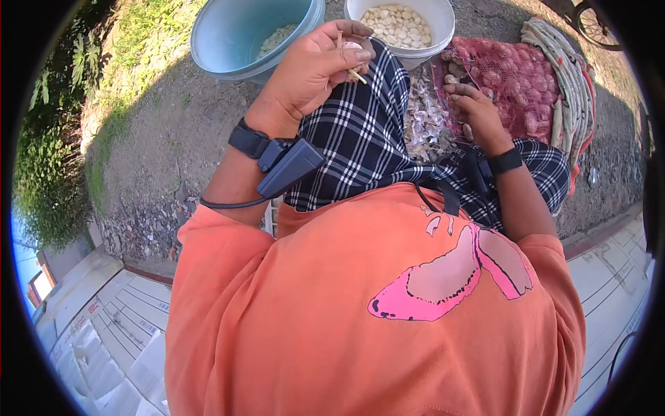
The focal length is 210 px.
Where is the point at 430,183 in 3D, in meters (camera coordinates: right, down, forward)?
(0.148, -0.034, 0.313)

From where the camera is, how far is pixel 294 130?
8.62 inches

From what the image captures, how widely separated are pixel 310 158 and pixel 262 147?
49mm

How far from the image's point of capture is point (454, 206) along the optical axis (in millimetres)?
254

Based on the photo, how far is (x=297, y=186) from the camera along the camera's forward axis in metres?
0.304

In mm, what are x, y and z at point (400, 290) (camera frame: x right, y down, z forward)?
(43, 58, 132)

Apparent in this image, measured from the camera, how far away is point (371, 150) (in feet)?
0.895

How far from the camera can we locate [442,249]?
0.176 meters

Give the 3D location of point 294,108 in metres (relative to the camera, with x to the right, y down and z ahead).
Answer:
(-0.041, -0.096, 0.192)

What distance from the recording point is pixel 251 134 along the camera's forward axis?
0.619ft

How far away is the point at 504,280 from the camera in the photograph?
0.136 m

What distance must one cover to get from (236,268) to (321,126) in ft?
0.639

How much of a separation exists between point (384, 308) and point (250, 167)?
0.587 ft

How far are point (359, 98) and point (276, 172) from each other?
0.460ft

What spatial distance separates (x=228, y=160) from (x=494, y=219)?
0.398 metres

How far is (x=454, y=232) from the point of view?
0.183 m

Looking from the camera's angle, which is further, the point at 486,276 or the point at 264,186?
the point at 264,186

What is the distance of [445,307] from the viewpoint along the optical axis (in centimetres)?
14.2

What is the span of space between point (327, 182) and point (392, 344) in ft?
0.676
